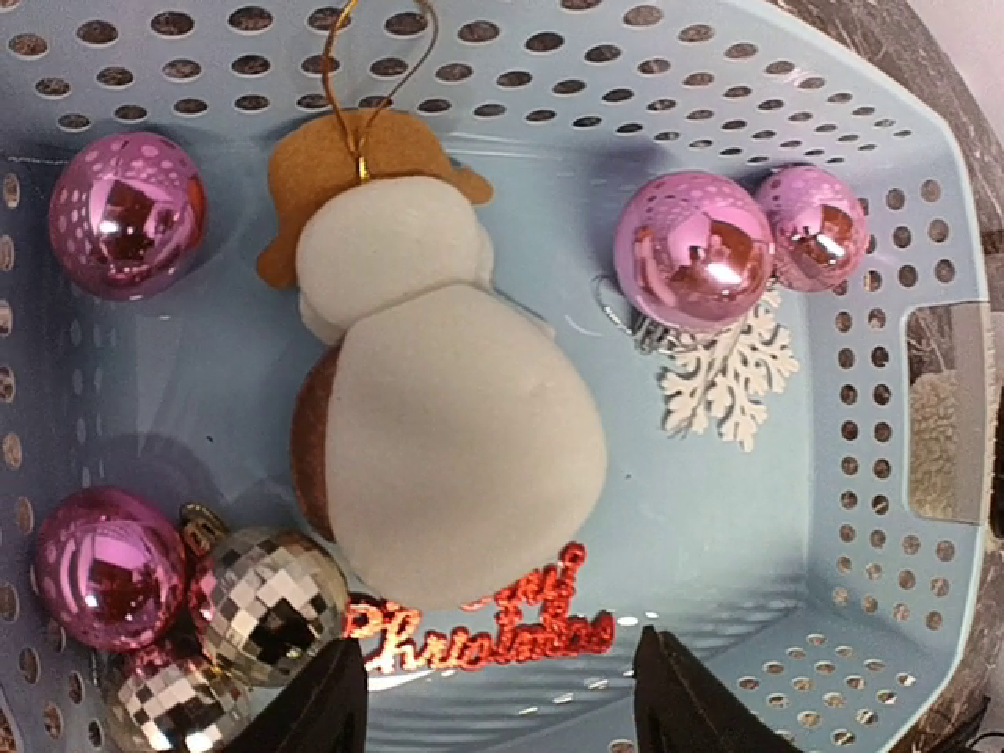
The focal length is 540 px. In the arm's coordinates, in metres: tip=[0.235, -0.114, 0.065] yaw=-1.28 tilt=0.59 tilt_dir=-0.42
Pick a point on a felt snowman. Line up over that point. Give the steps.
Felt snowman: at (432, 425)
Spot straight below the gripper: (443, 600)
Error right in the image ≈ 0.000 m
Error up in the image ≈ 0.044 m
Image right, in the arm's axes = (cos(yaw), sin(yaw)) = (cos(-1.28), sin(-1.28)) = (0.287, -0.958)
Image up, in the arm's axes = (-sin(yaw), cos(yaw)) = (0.958, 0.287)
Move = error right * image right + error up * image up = 0.000 * (0.287, -0.958) + 0.044 * (0.958, 0.287) = (0.042, 0.013) m
New position = tip + move = (0.235, -0.114) + (0.042, 0.013) = (0.277, -0.101) m
Distance to move = sqrt(0.042^2 + 0.013^2) = 0.044 m
Lined up to begin with (within 0.02 m)? 0.044 >= 0.02, so no
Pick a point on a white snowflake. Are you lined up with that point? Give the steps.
White snowflake: at (722, 369)
Spot straight below the gripper: (443, 600)
Error right in the image ≈ 0.111 m
Error up in the image ≈ 0.058 m
Image right, in the arm's axes = (cos(yaw), sin(yaw)) = (cos(-1.28), sin(-1.28)) = (0.287, -0.958)
Image up, in the arm's axes = (-sin(yaw), cos(yaw)) = (0.958, 0.287)
Move = error right * image right + error up * image up = 0.111 * (0.287, -0.958) + 0.058 * (0.958, 0.287) = (0.087, -0.090) m
New position = tip + move = (0.235, -0.114) + (0.087, -0.090) = (0.322, -0.204) m
Distance to move = sqrt(0.087^2 + (-0.090)^2) = 0.125 m
Lined up (within 0.02 m)? 0.125 >= 0.02, so no
